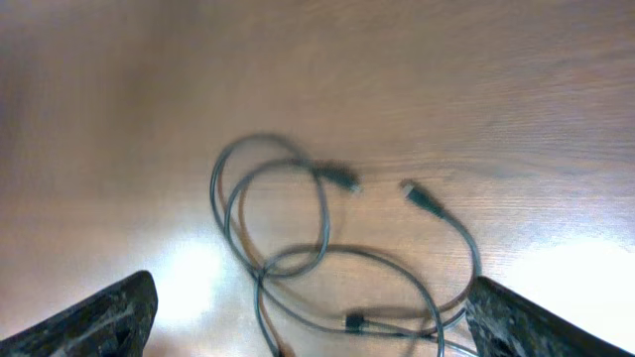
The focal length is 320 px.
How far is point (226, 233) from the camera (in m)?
0.412
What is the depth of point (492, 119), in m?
0.278
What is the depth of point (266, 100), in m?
0.359
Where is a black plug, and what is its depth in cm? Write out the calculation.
Location: (418, 194)
Edges: (401, 182), (445, 216)
Apparent size = sqrt((445 - 401)^2 + (216 - 182)^2) = 56 px
Actual size: about 5.2 cm
Depth = focal length * actual size / apparent size = 320 * 5.2 / 56 = 29.7 cm
